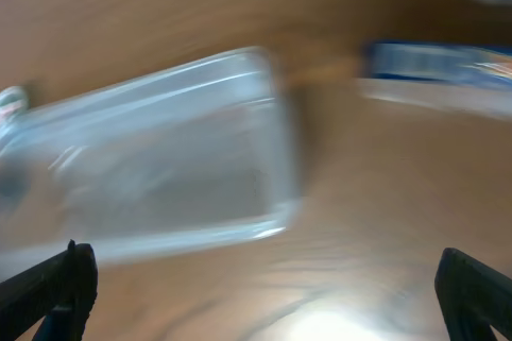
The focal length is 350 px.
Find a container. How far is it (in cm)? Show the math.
Pixel: (142, 170)
Endpoints: (101, 90), (133, 260)
Apparent span = sqrt((133 - 101)^2 + (260 - 90)^2) = 173 px
Actual span: about 19.8 cm
Distance from the camera = focal length * actual span / apparent span = 350 * 19.8 / 173 = 40.1 cm
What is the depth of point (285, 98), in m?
0.331
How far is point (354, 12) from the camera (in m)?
0.317
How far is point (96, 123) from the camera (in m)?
0.402
